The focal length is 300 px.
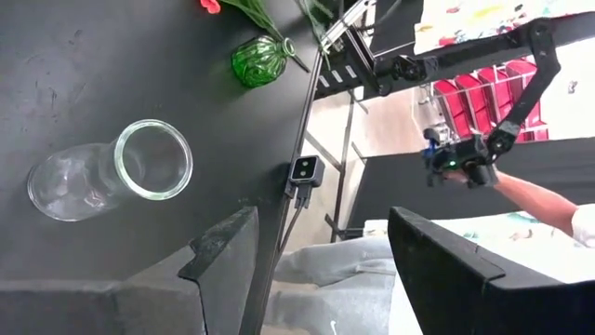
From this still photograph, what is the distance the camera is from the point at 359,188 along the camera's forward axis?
2679mm

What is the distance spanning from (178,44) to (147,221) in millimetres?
211

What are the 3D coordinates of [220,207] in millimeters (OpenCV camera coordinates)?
(-100, 47, 384)

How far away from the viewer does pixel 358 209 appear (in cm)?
251.8

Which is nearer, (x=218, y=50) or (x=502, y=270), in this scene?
(x=502, y=270)

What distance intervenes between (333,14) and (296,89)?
0.245 m

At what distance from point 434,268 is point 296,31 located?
583 mm

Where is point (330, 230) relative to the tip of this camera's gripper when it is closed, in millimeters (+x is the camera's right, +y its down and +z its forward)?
(221, 427, 2126)

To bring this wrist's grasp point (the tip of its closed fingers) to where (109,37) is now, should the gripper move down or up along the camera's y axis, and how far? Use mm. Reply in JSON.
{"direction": "up", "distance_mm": 151}

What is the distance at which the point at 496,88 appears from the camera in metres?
4.144

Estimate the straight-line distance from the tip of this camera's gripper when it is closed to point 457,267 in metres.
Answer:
0.050

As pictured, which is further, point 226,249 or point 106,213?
point 106,213

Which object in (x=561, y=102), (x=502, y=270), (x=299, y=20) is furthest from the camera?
(x=561, y=102)

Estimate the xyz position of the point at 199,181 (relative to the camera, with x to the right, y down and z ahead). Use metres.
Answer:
(-0.120, 0.014, 0.362)

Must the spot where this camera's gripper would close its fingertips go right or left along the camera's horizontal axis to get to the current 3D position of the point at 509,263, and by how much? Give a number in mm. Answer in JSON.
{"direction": "right", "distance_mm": 36}

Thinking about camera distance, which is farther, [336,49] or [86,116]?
[336,49]

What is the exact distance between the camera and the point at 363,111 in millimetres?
3055

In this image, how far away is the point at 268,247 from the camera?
445 mm

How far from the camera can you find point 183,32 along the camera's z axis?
0.370 metres

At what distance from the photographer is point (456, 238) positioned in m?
0.078

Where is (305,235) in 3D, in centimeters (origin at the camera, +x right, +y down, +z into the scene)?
(4.0, 42.9, 196.7)

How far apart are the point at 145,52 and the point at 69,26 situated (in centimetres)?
6.9

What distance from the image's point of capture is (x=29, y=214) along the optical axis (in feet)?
0.762

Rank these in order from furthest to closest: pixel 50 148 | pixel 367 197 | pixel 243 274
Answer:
pixel 367 197, pixel 50 148, pixel 243 274

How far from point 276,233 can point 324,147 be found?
1907mm

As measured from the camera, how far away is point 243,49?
0.422 metres

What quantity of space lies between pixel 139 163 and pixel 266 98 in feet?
1.055
